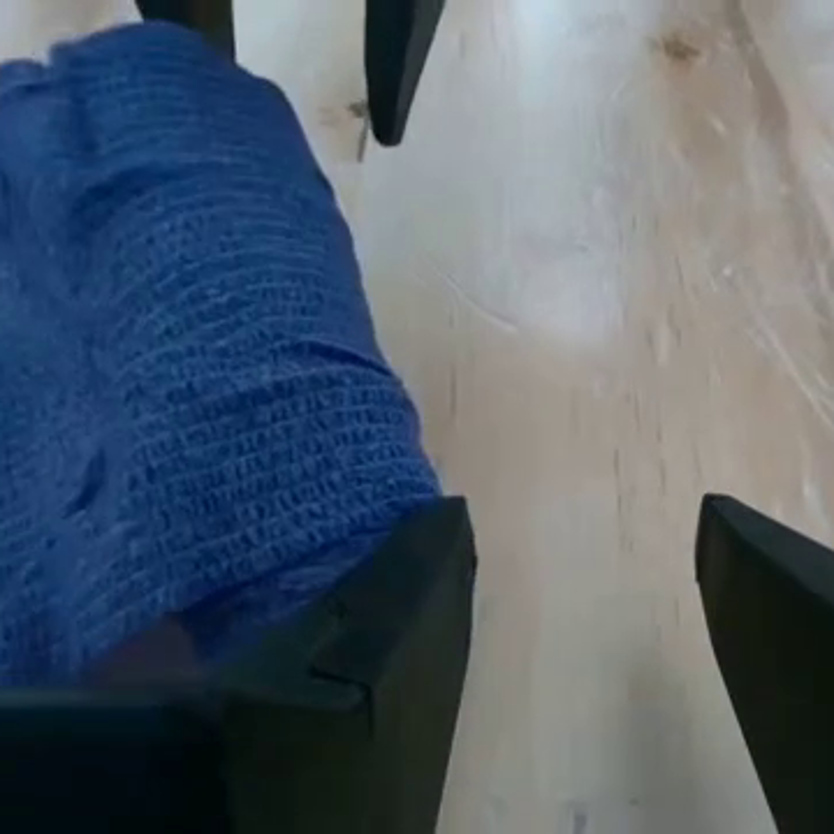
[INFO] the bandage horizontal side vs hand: left
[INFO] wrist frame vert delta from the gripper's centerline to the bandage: 0.9 inches up
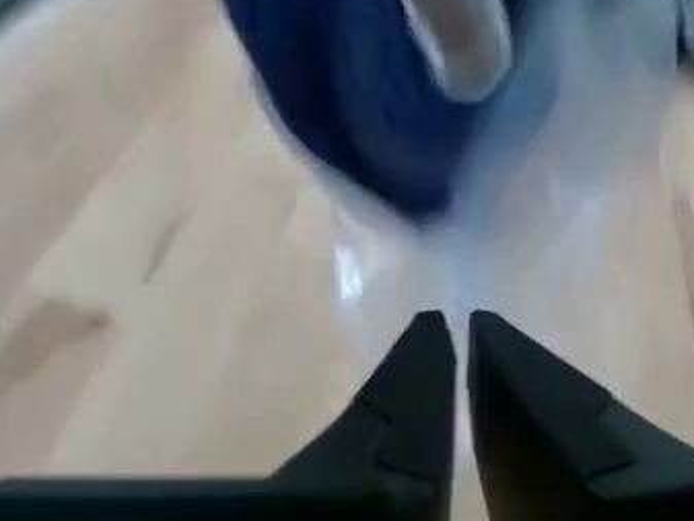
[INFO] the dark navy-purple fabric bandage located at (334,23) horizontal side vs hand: left
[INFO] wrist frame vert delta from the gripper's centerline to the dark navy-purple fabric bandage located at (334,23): 2.0 inches up
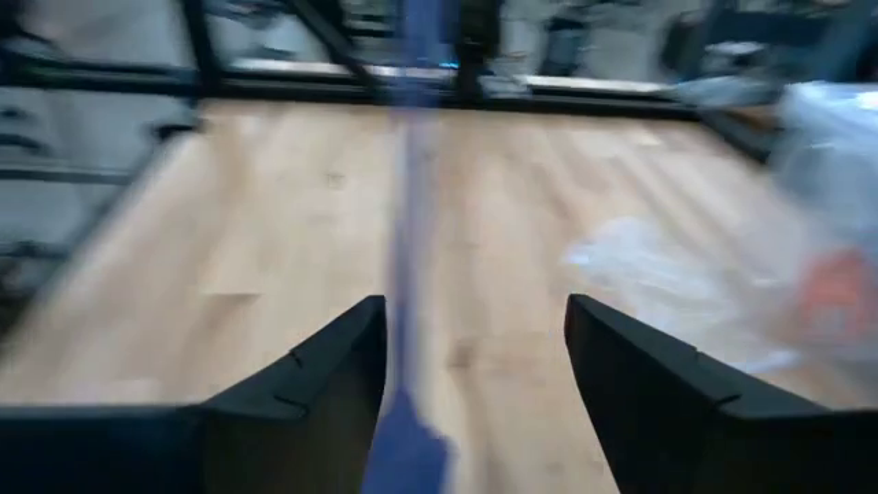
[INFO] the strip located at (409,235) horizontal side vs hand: left
